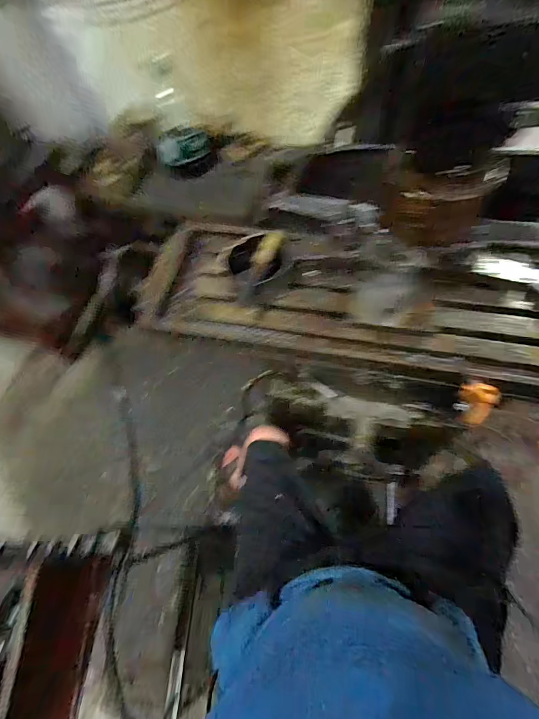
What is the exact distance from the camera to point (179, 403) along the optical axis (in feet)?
4.600

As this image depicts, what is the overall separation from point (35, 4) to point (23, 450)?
1.768m

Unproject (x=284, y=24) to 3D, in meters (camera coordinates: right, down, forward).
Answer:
(0.058, -1.248, 1.292)

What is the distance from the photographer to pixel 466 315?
0.548 meters

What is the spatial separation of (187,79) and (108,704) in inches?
82.48

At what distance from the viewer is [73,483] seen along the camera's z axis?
1.359 metres

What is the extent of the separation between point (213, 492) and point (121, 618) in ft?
1.642

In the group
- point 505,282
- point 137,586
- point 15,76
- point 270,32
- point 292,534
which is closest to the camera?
point 505,282

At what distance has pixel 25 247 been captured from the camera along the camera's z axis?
1330mm

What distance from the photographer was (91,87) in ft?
5.240

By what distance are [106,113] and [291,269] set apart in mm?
1765

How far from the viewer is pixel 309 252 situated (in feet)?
1.797

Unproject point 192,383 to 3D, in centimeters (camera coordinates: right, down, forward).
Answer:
(-31.7, 9.9, 142.7)

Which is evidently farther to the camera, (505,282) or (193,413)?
(193,413)

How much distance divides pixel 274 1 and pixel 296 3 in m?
0.083

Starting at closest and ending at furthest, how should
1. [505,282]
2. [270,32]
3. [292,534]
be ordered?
[505,282]
[292,534]
[270,32]

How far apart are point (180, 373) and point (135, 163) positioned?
0.869m

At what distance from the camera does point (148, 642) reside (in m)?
1.085

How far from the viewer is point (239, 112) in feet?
4.845

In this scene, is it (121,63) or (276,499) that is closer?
(276,499)

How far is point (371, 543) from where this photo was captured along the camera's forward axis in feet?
2.014

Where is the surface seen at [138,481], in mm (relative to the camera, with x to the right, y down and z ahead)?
(-508, 473, 1343)
